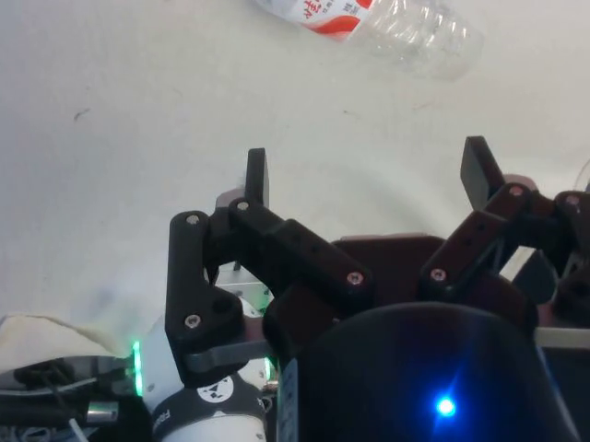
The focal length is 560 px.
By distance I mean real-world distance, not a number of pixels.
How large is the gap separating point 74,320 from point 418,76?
451 mm

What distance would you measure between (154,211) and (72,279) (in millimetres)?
129

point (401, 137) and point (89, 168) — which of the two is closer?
point (89, 168)

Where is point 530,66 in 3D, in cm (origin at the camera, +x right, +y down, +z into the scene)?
(21.6, -15.2, 52.2)

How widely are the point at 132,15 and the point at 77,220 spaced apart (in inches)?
8.52

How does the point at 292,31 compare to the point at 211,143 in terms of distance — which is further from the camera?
the point at 211,143

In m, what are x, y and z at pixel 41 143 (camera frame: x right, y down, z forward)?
(-0.210, -0.072, 0.465)

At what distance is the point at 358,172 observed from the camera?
57.5 centimetres

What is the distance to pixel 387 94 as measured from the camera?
509 millimetres

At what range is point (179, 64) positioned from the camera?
440 millimetres

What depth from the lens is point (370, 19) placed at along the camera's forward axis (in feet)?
1.233

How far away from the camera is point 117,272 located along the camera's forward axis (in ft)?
1.950

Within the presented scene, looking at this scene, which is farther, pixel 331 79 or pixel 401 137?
pixel 401 137

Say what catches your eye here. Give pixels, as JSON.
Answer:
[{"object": "clear plastic bottle", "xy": [387, 20]}]

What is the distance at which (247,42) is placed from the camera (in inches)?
17.30

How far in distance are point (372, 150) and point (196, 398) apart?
0.306m

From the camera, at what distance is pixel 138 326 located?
628 millimetres

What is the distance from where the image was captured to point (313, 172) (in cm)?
56.1
